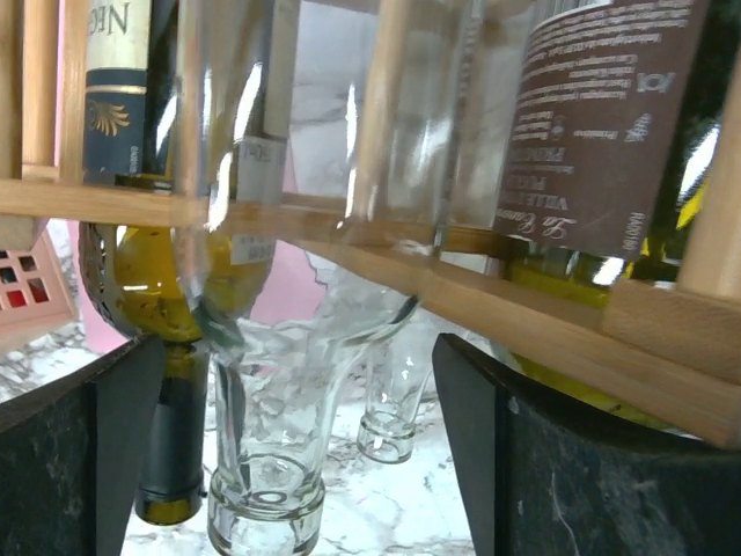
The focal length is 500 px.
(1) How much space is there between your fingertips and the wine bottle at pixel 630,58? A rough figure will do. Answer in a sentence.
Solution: The distance from the fingertips to the wine bottle at pixel 630,58 is 4 in.
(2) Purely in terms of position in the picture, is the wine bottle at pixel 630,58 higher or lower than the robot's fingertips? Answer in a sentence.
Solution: In the picture, the wine bottle at pixel 630,58 appears higher than the robot's fingertips.
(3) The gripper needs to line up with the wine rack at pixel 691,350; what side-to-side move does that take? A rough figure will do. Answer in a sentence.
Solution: The side offset from the fingertips to the wine rack at pixel 691,350 works out to 2 in right.
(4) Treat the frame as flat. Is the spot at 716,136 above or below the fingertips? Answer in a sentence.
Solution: The spot at 716,136 appears above the fingertips in the frame.
